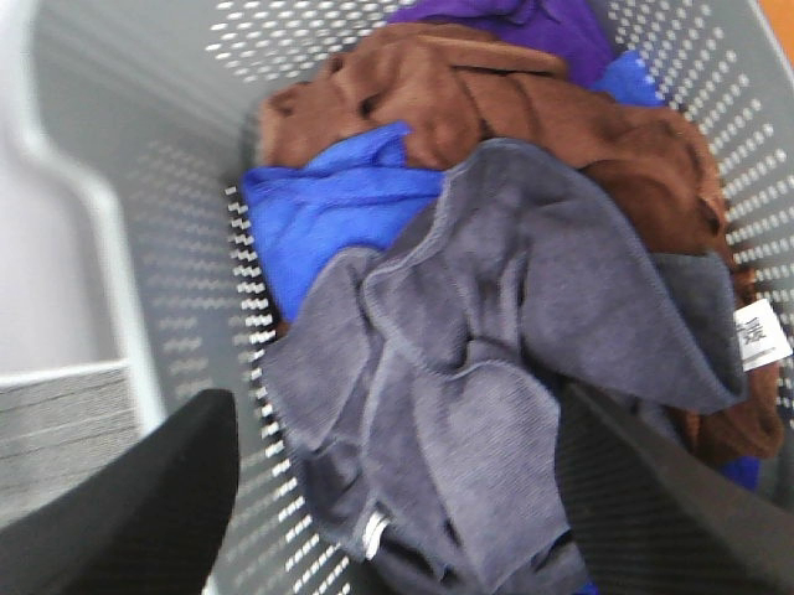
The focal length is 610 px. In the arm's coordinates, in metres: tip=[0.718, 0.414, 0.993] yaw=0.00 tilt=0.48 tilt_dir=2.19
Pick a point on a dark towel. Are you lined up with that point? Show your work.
Dark towel: pixel (498, 371)
Where the gripper would land: (493, 349)
Offset right in the picture ~ 0.003 m
Offset up in the picture ~ -0.010 m
Picture right, in the arm's axes = (cos(yaw), sin(yaw)) = (cos(0.00), sin(0.00)) = (1.000, 0.000)
Picture up, in the arm's axes = (-sin(yaw), cos(yaw)) = (0.000, 1.000)
Move = offset right * picture right + offset up * picture up = 0.003 * (1.000, 0.000) + (-0.010) * (0.000, 1.000) = (0.003, -0.010) m
Goal = tip + move = (0.718, 0.414) + (0.003, -0.010) = (0.721, 0.404) m
Distance to move = sqrt(0.003**2 + (-0.010)**2) = 0.010 m
Lined up (within 0.02 m)? 0.010 < 0.02, so yes
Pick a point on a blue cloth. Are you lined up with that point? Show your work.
Blue cloth: pixel (334, 211)
Where the gripper would land: (493, 349)
Offset right in the picture ~ -0.089 m
Offset up in the picture ~ 0.069 m
Picture right, in the arm's axes = (cos(yaw), sin(yaw)) = (cos(0.00), sin(0.00)) = (1.000, 0.000)
Picture up, in the arm's axes = (-sin(yaw), cos(yaw)) = (0.000, 1.000)
Move = offset right * picture right + offset up * picture up = -0.089 * (1.000, 0.000) + 0.069 * (0.000, 1.000) = (-0.089, 0.069) m
Goal = tip + move = (0.718, 0.414) + (-0.089, 0.069) = (0.629, 0.483) m
Distance to move = sqrt((-0.089)**2 + 0.069**2) = 0.113 m
Lined up (within 0.02 m)? 0.113 >= 0.02, so no
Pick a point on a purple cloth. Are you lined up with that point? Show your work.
Purple cloth: pixel (521, 24)
Where the gripper would land: (493, 349)
Offset right in the picture ~ 0.005 m
Offset up in the picture ~ 0.185 m
Picture right, in the arm's axes = (cos(yaw), sin(yaw)) = (cos(0.00), sin(0.00)) = (1.000, 0.000)
Picture up, in the arm's axes = (-sin(yaw), cos(yaw)) = (0.000, 1.000)
Move = offset right * picture right + offset up * picture up = 0.005 * (1.000, 0.000) + 0.185 * (0.000, 1.000) = (0.005, 0.185) m
Goal = tip + move = (0.718, 0.414) + (0.005, 0.185) = (0.723, 0.599) m
Distance to move = sqrt(0.005**2 + 0.185**2) = 0.185 m
Lined up (within 0.02 m)? 0.185 >= 0.02, so no
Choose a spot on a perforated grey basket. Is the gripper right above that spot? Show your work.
Perforated grey basket: pixel (161, 187)
Where the gripper would land: (493, 349)
Offset right in the picture ~ -0.163 m
Offset up in the picture ~ 0.076 m
Picture right, in the arm's axes = (cos(yaw), sin(yaw)) = (cos(0.00), sin(0.00)) = (1.000, 0.000)
Picture up, in the arm's axes = (-sin(yaw), cos(yaw)) = (0.000, 1.000)
Move = offset right * picture right + offset up * picture up = -0.163 * (1.000, 0.000) + 0.076 * (0.000, 1.000) = (-0.163, 0.076) m
Goal = tip + move = (0.718, 0.414) + (-0.163, 0.076) = (0.555, 0.490) m
Distance to move = sqrt((-0.163)**2 + 0.076**2) = 0.180 m
Lined up (within 0.02 m)? 0.180 >= 0.02, so no
